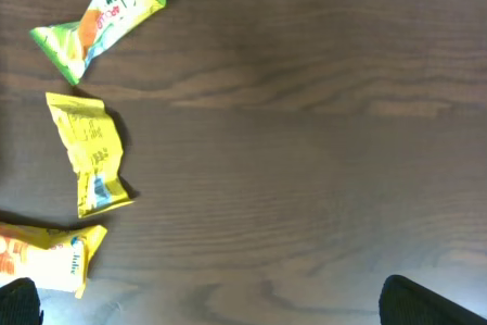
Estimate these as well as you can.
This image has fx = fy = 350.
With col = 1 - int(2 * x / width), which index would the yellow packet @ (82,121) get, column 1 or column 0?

Column 1.

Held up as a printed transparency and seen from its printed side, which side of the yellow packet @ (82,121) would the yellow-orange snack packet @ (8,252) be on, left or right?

Left.

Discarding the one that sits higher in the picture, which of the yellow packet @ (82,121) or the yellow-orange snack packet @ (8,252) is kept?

The yellow-orange snack packet.

